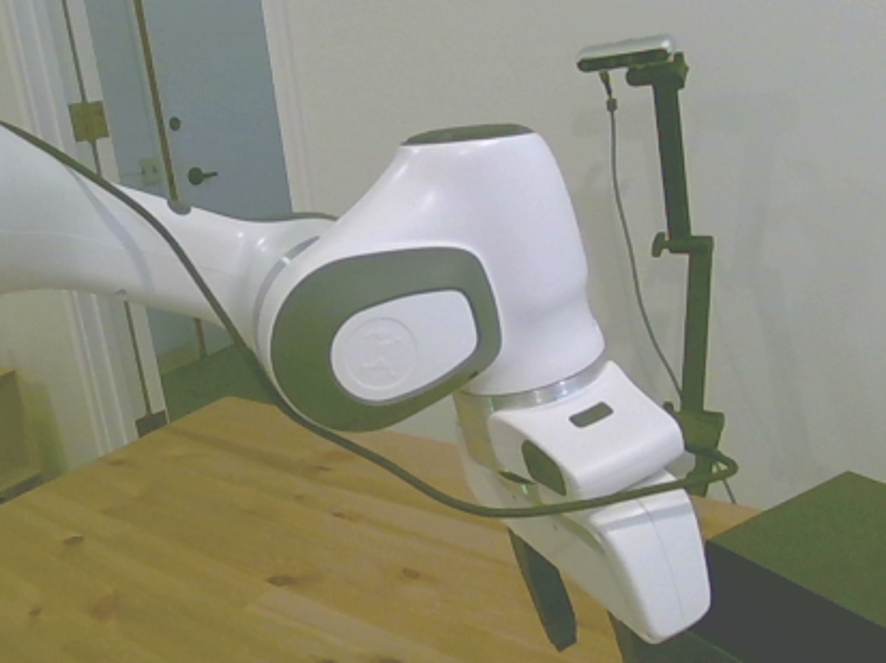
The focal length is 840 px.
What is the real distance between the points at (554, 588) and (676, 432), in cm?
19.3
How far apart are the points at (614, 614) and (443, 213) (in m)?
0.23
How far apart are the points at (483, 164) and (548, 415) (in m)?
0.13
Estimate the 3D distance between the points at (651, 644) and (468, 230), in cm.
24.5
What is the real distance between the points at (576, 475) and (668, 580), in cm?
6.7
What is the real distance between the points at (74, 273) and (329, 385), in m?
0.16
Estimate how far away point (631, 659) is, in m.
0.45
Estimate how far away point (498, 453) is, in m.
0.44
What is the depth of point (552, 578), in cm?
54.2
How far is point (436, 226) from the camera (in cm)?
39.5
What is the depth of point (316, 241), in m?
0.41
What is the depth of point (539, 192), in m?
0.40
